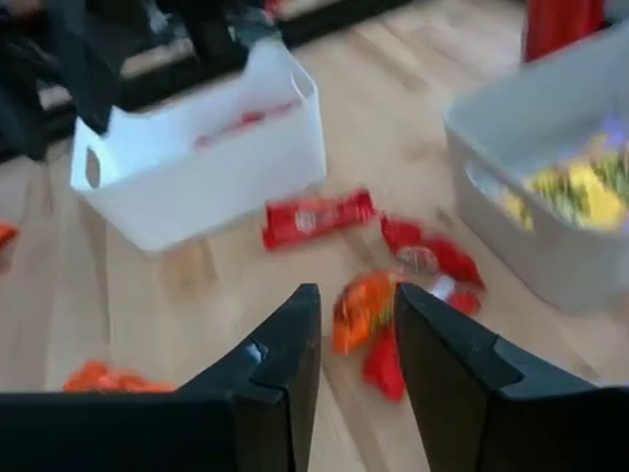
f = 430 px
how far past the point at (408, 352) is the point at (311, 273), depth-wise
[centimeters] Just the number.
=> 21.5
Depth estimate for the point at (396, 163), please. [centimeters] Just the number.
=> 36.8
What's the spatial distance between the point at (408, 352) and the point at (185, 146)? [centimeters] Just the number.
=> 38.9
